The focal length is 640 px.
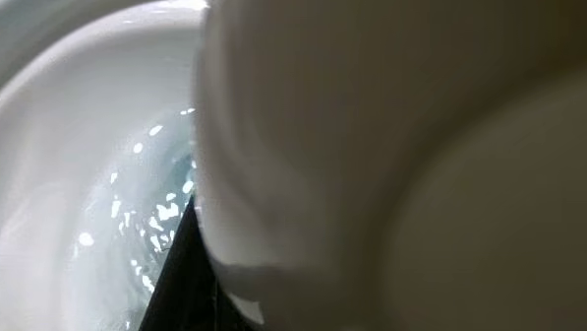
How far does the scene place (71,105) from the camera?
33.6 centimetres

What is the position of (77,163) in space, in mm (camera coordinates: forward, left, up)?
(360, 126, 2)

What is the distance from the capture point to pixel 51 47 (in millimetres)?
302

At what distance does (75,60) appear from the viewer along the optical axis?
316 millimetres

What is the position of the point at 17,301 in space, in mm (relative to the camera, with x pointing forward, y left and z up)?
(343, 158, -77)

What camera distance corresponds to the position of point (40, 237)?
354 millimetres

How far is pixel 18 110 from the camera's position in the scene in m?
0.314

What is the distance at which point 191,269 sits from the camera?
10.0 centimetres

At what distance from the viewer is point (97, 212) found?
1.238 feet

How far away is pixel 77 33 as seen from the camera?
305mm

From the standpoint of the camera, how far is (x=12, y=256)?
1.121ft

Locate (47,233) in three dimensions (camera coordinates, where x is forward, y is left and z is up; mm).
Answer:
(357, 144, -39)
